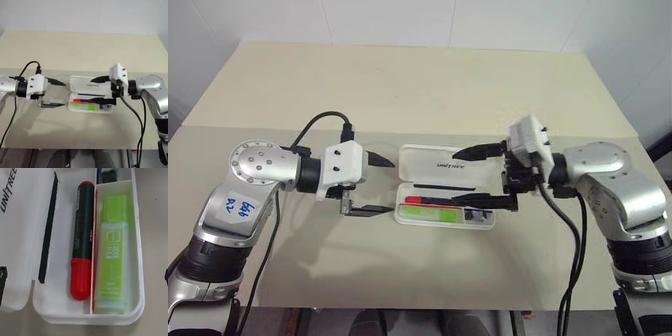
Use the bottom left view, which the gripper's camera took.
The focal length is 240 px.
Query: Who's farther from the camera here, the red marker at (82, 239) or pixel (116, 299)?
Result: the red marker at (82, 239)
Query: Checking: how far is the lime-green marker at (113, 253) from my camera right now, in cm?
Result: approx. 19.9 cm
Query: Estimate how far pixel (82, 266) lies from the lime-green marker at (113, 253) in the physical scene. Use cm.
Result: approx. 2.7 cm
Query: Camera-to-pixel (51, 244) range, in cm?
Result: approx. 23.6 cm
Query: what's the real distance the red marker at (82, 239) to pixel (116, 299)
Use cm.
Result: approx. 6.1 cm
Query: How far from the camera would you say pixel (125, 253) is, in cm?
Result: approx. 20.4 cm
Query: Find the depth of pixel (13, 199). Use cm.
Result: approx. 20.5 cm
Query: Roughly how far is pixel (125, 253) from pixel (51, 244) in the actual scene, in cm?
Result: approx. 7.6 cm
